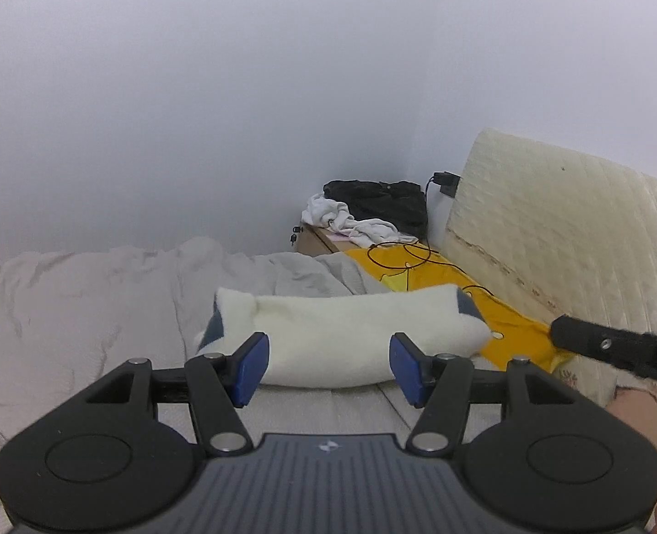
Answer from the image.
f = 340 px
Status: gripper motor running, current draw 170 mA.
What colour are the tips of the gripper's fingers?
Dark blue
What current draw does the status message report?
170 mA
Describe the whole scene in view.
A black two-fingered gripper with blue fingertips faces a bed covered in rumpled pale grey bedding, with a folded white fleecy item lying on it. Behind it are a yellow cloth with a black cable on it, a small pile of black and white fabric, and a cream quilted panel leaning at the right. The walls are plain and pale.
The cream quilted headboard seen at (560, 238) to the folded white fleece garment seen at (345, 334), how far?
About 60.9 cm.
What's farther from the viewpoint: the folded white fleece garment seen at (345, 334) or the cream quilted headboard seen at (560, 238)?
The cream quilted headboard, it's more distant.
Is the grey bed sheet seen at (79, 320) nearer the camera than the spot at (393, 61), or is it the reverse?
The grey bed sheet seen at (79, 320) is closest.
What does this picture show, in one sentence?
A robot gripper is positioned in front of a folded fleecy item on a bed, with other fabrics and a cable in the background.
